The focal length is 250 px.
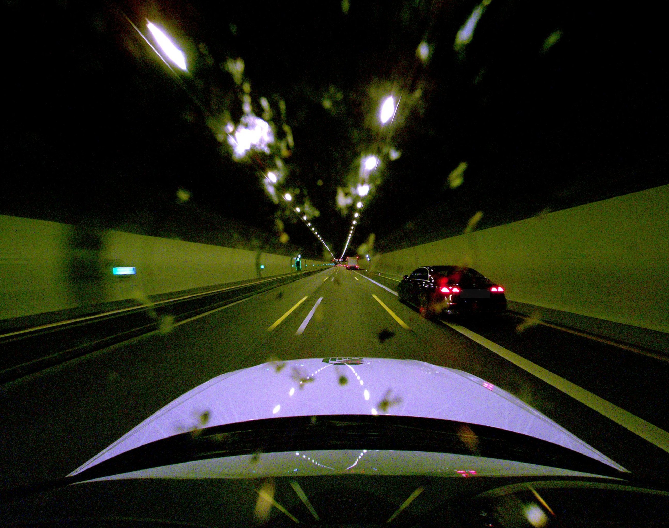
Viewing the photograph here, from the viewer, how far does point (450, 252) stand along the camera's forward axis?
15.5 meters

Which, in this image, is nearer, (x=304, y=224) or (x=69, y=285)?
(x=69, y=285)

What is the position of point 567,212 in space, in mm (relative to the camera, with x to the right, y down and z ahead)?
(6578, -1409, 7200)

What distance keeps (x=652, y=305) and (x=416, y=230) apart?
14.9 m

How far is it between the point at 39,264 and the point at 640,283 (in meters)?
17.0

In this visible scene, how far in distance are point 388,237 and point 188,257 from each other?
20.6 metres

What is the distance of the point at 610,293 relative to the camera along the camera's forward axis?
622 centimetres

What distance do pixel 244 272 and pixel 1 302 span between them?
60.4 feet

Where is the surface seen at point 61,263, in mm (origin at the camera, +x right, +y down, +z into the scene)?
(-9941, 25, 8955)

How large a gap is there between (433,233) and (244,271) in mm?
18444

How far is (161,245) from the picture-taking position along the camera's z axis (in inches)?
544

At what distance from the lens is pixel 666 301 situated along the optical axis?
514 centimetres

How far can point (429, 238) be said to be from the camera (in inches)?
720

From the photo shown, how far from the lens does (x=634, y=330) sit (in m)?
5.39

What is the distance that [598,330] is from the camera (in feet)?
17.7

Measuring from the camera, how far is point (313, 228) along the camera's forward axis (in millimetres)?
41484

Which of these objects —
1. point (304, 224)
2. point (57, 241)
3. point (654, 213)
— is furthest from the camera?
point (304, 224)

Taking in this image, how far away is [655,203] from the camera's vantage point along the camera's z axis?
17.2 ft

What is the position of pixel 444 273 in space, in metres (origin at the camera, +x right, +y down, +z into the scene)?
(2.65, 0.28, 6.31)

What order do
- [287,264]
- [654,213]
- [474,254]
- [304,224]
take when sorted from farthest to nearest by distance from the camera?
1. [287,264]
2. [304,224]
3. [474,254]
4. [654,213]

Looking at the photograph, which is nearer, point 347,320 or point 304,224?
point 347,320

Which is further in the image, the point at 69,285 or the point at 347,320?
the point at 69,285

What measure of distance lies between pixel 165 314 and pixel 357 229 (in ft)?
114
